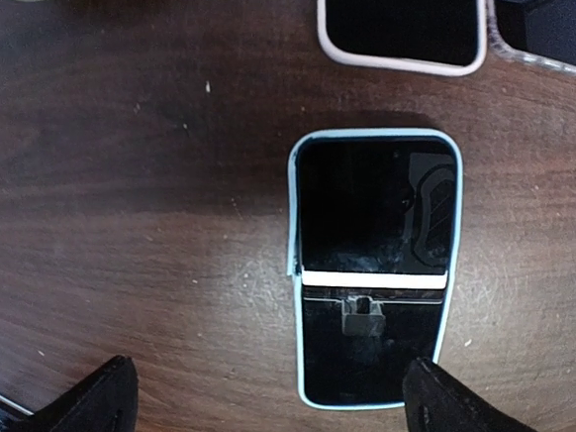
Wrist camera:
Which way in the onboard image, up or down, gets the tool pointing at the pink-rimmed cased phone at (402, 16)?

up

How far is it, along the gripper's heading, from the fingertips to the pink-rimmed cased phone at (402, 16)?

80 mm

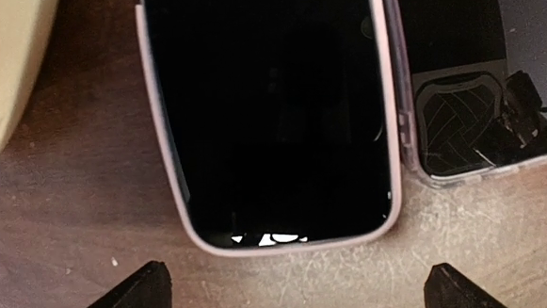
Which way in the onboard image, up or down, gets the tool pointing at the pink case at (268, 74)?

up

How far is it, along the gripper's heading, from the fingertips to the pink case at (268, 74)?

27 mm

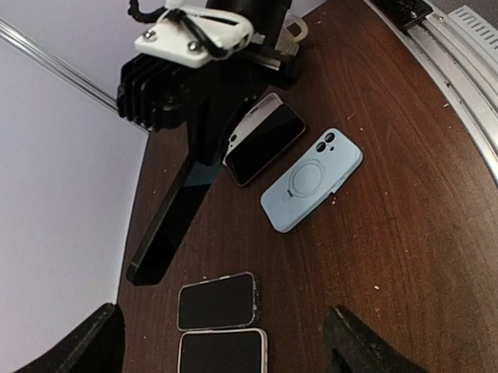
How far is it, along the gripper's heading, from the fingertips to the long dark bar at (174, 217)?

108 mm

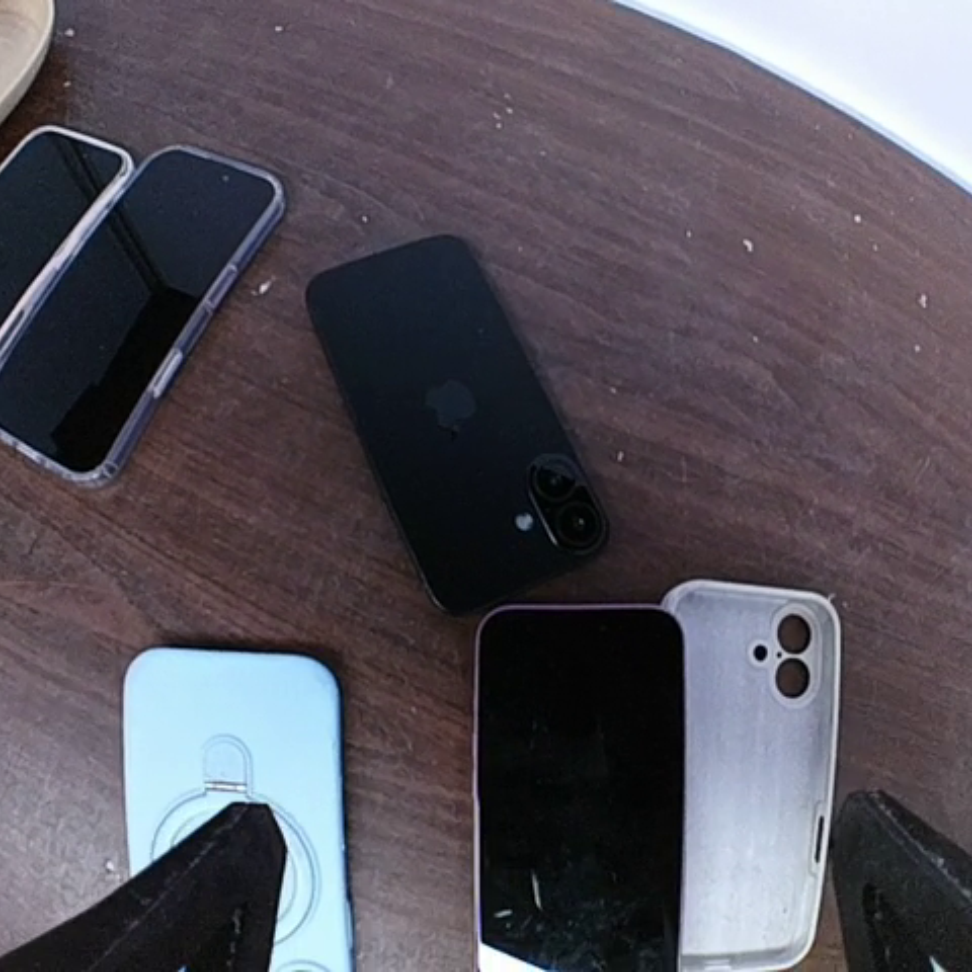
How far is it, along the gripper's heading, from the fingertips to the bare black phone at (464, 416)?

177 mm

